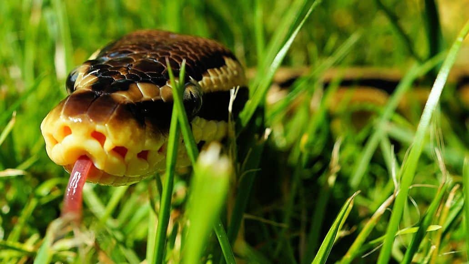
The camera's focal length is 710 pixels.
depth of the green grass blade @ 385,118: 17.9 centimetres
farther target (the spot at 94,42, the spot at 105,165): the spot at 94,42
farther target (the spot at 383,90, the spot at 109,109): the spot at 383,90
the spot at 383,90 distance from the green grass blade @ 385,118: 5.1 centimetres
